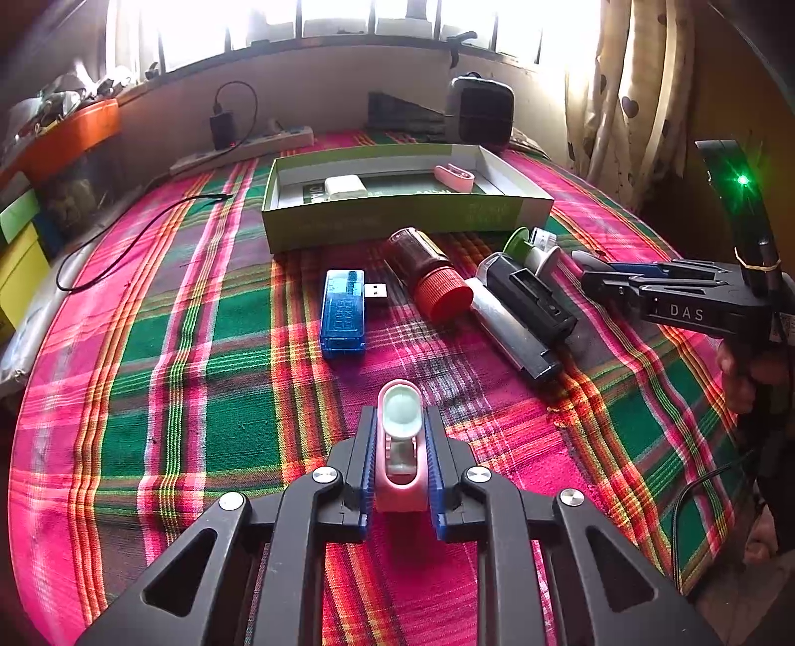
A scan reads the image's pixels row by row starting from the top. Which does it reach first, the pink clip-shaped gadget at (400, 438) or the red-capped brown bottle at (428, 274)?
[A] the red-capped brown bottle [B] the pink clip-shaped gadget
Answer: A
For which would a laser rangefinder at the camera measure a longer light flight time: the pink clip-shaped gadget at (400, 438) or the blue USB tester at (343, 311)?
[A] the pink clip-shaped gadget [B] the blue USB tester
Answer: B
